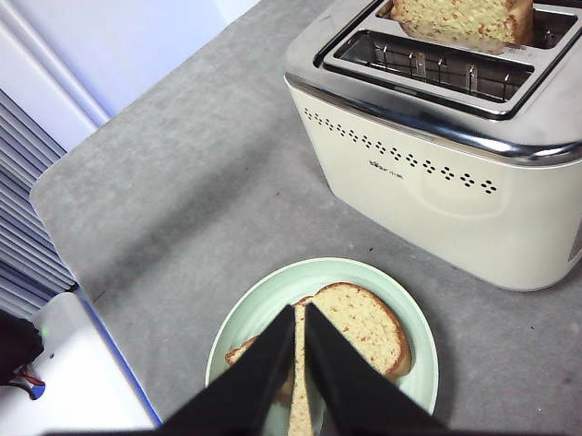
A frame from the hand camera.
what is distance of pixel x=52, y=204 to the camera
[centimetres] approx. 66.9 cm
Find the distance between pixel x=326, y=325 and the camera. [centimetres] approx. 10.4 cm
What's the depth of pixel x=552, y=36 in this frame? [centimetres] approx. 27.6 cm
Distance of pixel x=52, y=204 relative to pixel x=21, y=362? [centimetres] approx. 26.1 cm
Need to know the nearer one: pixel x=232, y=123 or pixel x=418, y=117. pixel x=418, y=117
